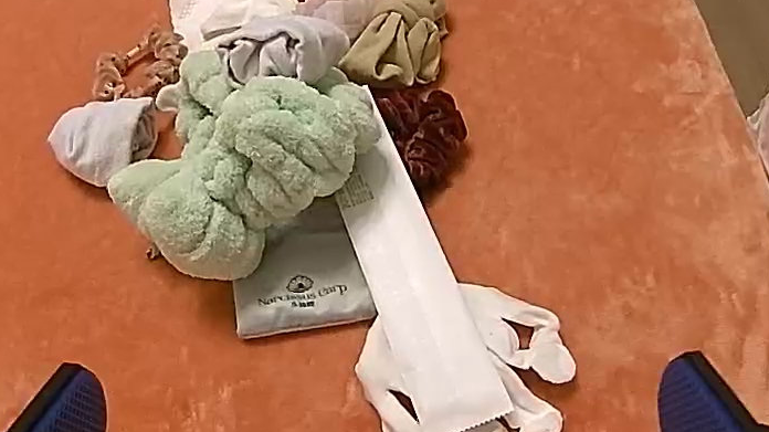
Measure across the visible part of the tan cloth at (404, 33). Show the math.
Real span ≈ 5.3 cm
Edges: (374, 14), (440, 57)
Apparent span = √((440 − 374)² + (57 − 14)²) = 79 px
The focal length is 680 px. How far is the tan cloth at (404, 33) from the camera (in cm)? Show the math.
Distance from the camera = focal length × real span ÷ apparent span = 680 × 5.3 ÷ 79 = 45.6 cm
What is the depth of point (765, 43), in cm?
117.0
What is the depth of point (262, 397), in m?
0.334
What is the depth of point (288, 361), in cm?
34.6
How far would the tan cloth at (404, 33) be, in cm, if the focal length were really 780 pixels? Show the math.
Distance from the camera = focal length × real span ÷ apparent span = 780 × 5.3 ÷ 79 = 52.3 cm
